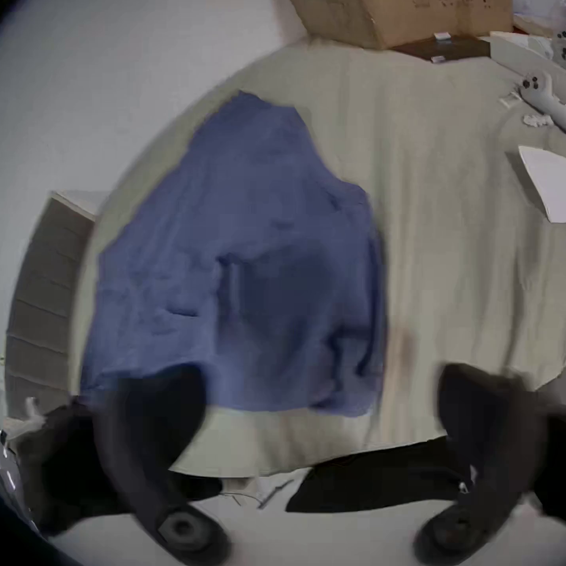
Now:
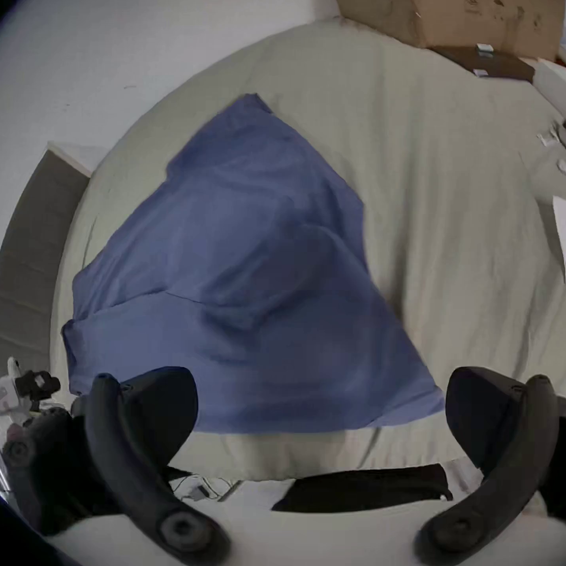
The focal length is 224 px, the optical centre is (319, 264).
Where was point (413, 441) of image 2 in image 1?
[418, 413]
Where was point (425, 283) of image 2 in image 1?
[405, 248]
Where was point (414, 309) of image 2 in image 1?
[396, 274]
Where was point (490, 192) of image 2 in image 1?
[458, 158]
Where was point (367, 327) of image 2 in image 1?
[354, 298]
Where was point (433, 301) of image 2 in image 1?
[415, 264]
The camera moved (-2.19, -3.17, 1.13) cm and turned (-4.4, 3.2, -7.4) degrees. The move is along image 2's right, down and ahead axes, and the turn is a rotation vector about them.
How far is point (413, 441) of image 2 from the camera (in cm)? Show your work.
In image 1: (418, 413)
Lens distortion: too large to triangulate
Estimated depth ≈ 12.4 cm
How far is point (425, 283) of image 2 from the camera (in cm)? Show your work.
In image 1: (405, 248)
Lens distortion: too large to triangulate
Estimated depth ≈ 16.1 cm
